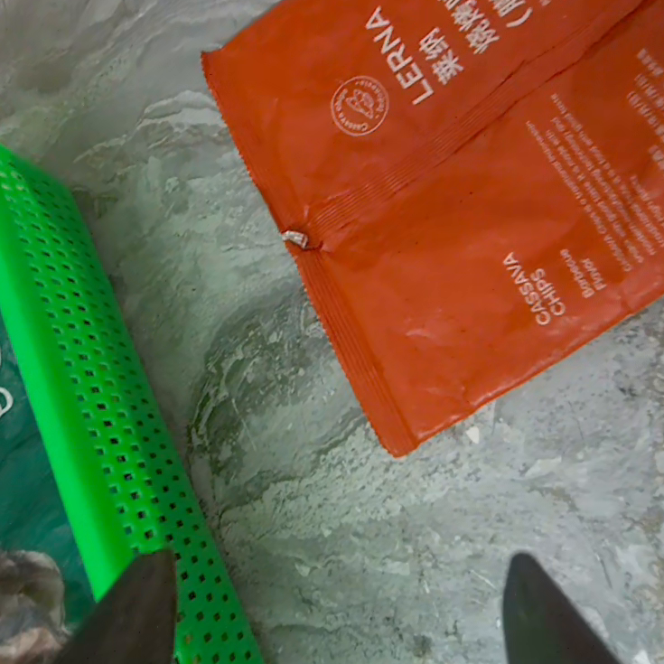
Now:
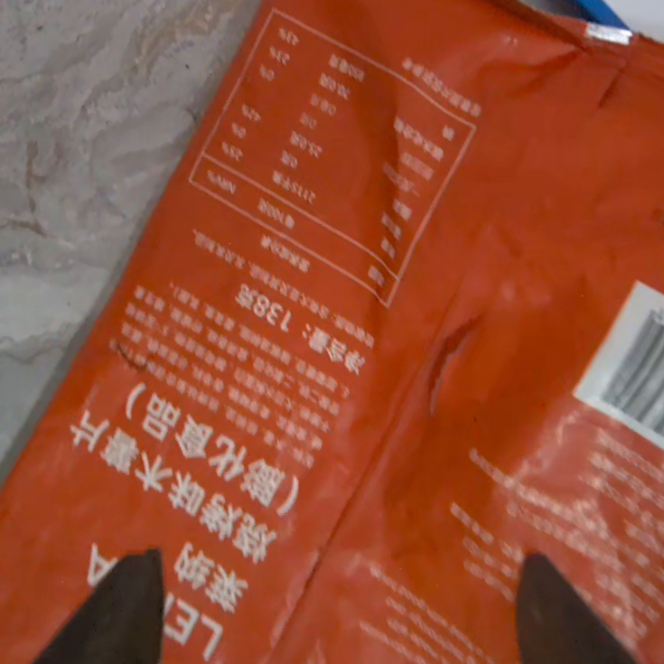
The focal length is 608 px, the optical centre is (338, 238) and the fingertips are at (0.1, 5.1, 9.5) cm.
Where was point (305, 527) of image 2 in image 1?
[521, 43]
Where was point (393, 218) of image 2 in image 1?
out of view
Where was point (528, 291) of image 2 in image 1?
out of view
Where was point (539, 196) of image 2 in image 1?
out of view
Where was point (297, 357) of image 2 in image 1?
out of view
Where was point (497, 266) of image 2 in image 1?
out of view
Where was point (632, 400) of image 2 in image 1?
out of view
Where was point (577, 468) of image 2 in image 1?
out of view
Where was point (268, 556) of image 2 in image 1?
[486, 52]
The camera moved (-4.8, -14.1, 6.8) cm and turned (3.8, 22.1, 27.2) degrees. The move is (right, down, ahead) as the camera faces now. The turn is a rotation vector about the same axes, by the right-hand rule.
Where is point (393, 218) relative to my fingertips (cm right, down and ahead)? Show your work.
In image 1: out of view, so can't triangulate
Depth ≈ 17.6 cm
Right of the camera = (x - centre x) * depth / focal length = (393 - 338) * 17.6 / 608 = 1.6 cm
Down from the camera = (y - centre y) * depth / focal length = (218 - 238) * 17.6 / 608 = -0.6 cm
From the fingertips = (right, down, depth) - fingertips = (1.6, -0.6, 17.6) - (0.1, 5.1, 9.5) = (1.5, -5.7, 8.1) cm
Between the fingers? no
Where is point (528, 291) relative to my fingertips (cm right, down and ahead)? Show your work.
In image 1: out of view, so can't triangulate
Depth ≈ 16.3 cm
Right of the camera = (x - centre x) * depth / focal length = (528 - 338) * 16.3 / 608 = 5.1 cm
Down from the camera = (y - centre y) * depth / focal length = (291 - 238) * 16.3 / 608 = 1.4 cm
From the fingertips = (right, down, depth) - fingertips = (5.1, 1.4, 16.3) - (0.1, 5.1, 9.5) = (5.0, -3.7, 6.8) cm
Between the fingers? no
